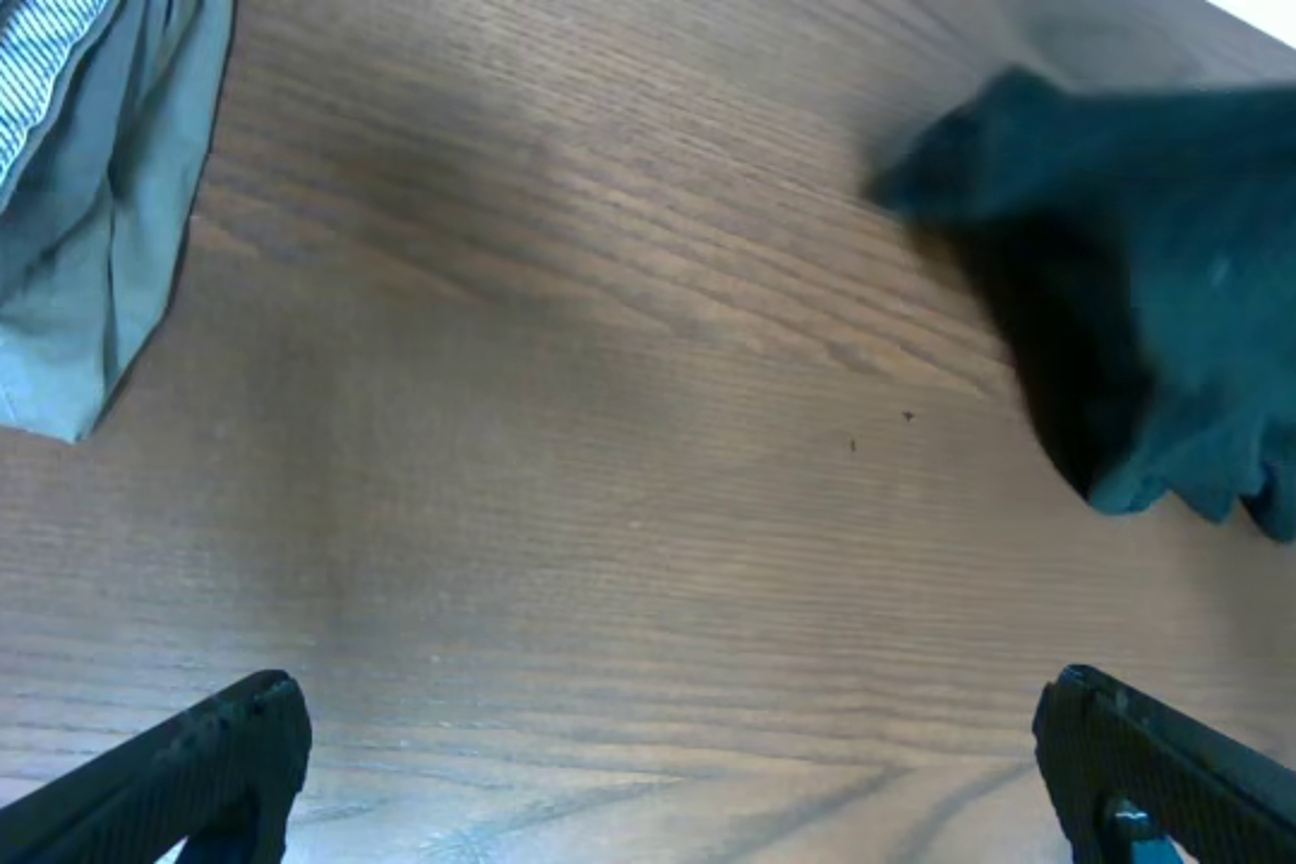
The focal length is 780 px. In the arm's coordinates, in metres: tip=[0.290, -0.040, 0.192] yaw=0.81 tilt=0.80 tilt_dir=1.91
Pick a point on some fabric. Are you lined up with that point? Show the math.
Fabric: pixel (1162, 356)
Going straight down, the gripper lands at: (424, 647)
Offset right in the image: about 0.327 m
Offset up in the image: about 0.139 m
Image right, in the arm's axes = (cos(yaw), sin(yaw)) = (cos(0.81), sin(0.81)) = (0.689, 0.724)
Image up, in the arm's axes = (-sin(yaw), cos(yaw)) = (-0.724, 0.689)
Move = offset right * image right + offset up * image up = 0.327 * (0.689, 0.724) + 0.139 * (-0.724, 0.689) = (0.125, 0.333) m
Target = tip + move = (0.290, -0.040) + (0.125, 0.333) = (0.415, 0.293) m
Length of the move = sqrt(0.125^2 + 0.333^2) = 0.356 m
Lined up (within 0.02 m)? 0.356 >= 0.02, so no
